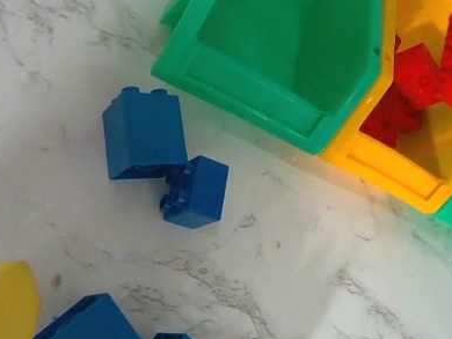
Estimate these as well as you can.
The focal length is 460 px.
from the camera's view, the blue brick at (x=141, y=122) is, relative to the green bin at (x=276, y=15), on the left.
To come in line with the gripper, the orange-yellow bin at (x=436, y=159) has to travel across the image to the left.
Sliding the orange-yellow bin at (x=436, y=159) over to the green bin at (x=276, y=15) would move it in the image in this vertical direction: up.
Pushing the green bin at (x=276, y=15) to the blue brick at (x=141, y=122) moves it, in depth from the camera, closer
